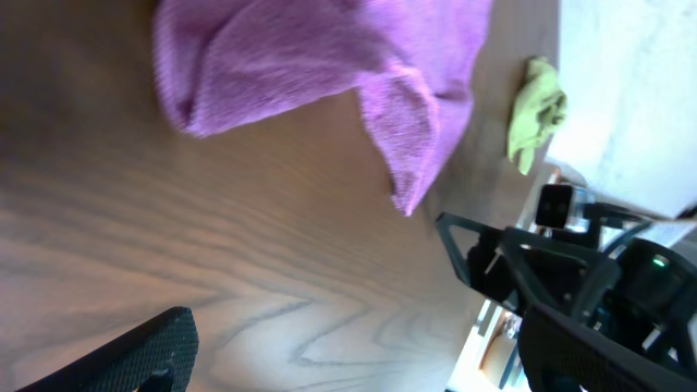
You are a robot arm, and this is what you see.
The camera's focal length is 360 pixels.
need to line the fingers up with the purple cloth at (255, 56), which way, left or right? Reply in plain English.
Relative to the gripper, the purple cloth at (255, 56) is on the left.
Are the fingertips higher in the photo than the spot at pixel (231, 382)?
Yes.
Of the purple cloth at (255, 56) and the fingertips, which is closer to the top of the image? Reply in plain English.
The purple cloth at (255, 56) is nearer the top of the image than the fingertips.
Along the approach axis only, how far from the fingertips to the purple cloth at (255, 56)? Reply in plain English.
Projected onto the approach axis, the distance from the fingertips to the purple cloth at (255, 56) comes to 73 mm.
